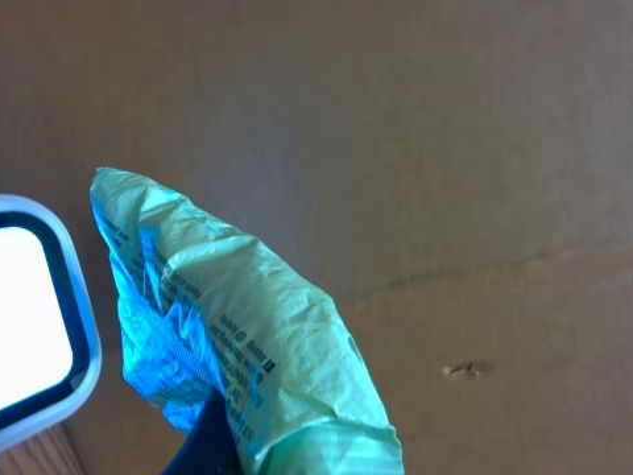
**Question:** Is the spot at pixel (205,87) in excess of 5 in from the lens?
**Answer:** Yes.

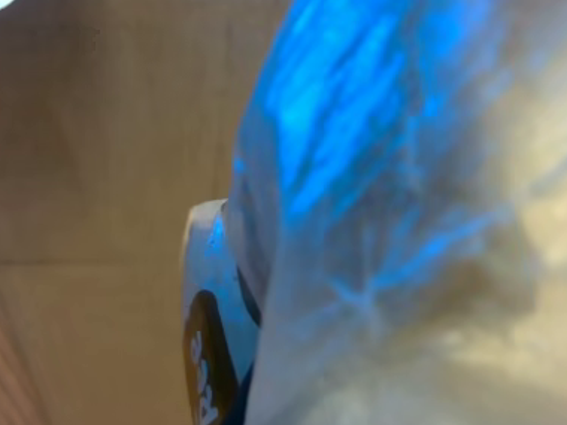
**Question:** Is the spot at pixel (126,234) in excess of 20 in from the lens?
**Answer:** No.

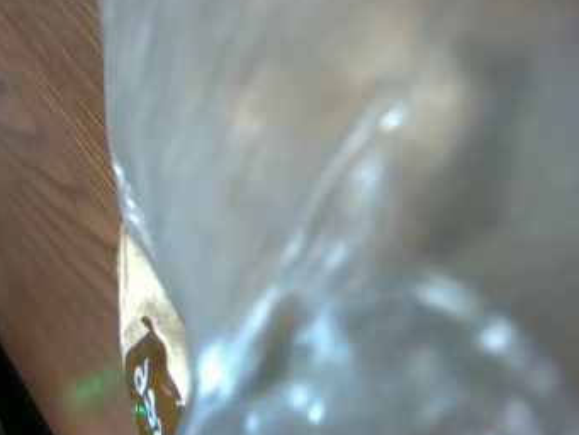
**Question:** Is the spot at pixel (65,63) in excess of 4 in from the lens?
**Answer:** Yes.

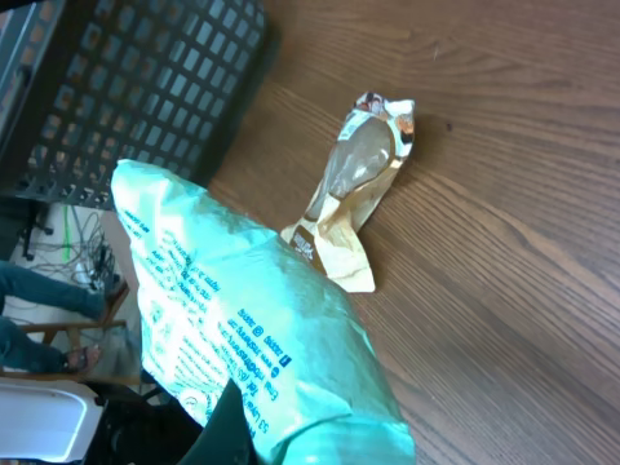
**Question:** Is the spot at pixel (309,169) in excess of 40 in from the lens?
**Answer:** No.

